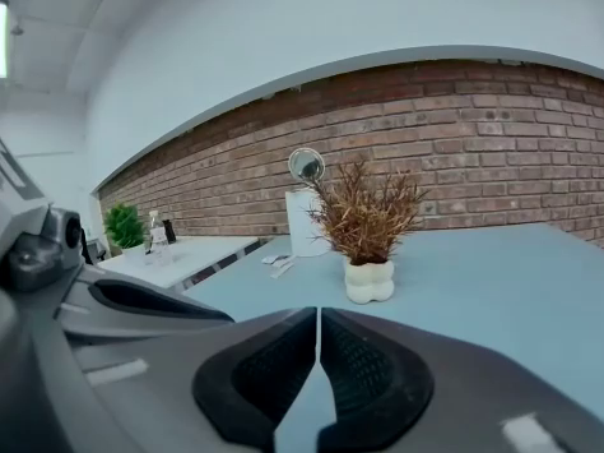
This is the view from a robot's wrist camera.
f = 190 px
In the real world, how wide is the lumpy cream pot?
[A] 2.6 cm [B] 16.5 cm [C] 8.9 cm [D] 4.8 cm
[C] 8.9 cm
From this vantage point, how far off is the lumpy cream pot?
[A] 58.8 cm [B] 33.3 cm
[B] 33.3 cm
